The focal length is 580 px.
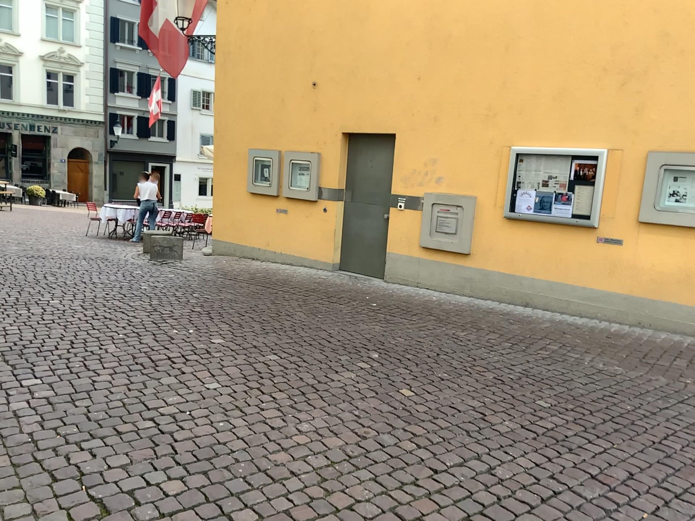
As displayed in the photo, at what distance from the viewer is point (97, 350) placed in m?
4.22

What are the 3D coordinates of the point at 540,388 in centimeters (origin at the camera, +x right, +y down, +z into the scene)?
(142, 91, 414)

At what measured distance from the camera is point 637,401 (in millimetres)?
3984

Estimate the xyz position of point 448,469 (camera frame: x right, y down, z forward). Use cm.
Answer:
(52, 101, 281)

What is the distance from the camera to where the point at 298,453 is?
2875 mm

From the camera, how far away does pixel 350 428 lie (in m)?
3.21

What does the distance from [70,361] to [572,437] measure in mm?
3246

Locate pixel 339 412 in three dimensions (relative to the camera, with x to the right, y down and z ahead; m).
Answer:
(-0.01, 0.90, 3.43)

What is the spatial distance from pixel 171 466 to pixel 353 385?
1542 mm

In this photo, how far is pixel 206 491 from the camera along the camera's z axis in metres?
2.46

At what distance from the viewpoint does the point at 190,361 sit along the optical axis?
4.12m

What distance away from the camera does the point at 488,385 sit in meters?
4.12

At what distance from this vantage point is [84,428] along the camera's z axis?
9.64 feet

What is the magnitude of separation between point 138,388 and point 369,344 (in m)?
2.05

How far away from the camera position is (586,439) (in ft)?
10.7
